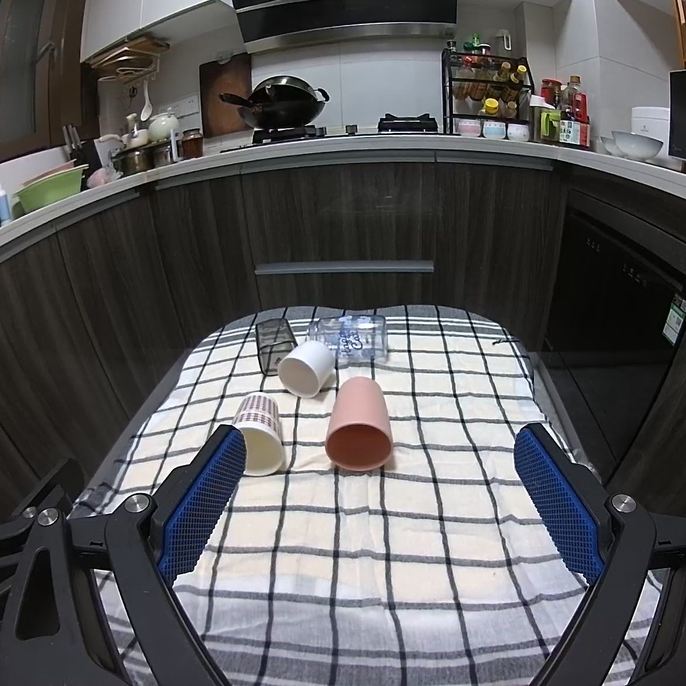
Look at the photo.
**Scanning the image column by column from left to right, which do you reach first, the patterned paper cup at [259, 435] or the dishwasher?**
the patterned paper cup

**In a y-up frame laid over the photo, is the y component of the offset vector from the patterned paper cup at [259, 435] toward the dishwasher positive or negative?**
positive

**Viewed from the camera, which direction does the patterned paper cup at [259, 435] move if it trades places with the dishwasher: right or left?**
right

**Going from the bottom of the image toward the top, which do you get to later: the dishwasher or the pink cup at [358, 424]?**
the dishwasher

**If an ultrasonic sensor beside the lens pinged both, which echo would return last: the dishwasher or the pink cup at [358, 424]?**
the dishwasher

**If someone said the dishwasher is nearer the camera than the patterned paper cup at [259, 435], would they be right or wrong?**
wrong

